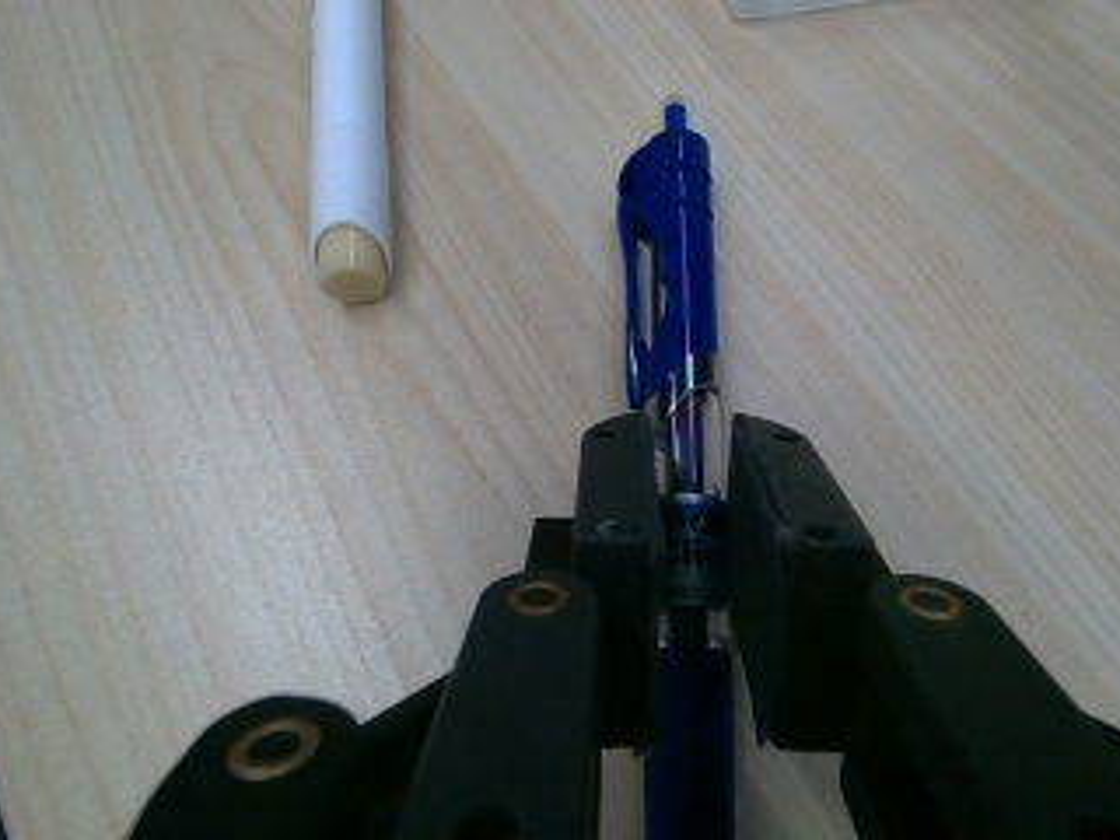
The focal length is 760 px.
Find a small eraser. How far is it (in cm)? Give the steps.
Pixel: (348, 253)
Opposite edges: (351, 225), (351, 302)
Size in the image = 302 - 225 = 77 px
Real size: about 1.2 cm
Distance from the camera = focal length * real size / size in the image = 760 * 1.2 / 77 = 11.8 cm
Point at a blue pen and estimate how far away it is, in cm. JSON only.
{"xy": [666, 169], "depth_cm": 10.7}
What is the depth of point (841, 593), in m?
0.07
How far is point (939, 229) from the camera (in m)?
0.14
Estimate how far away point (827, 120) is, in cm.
14.7
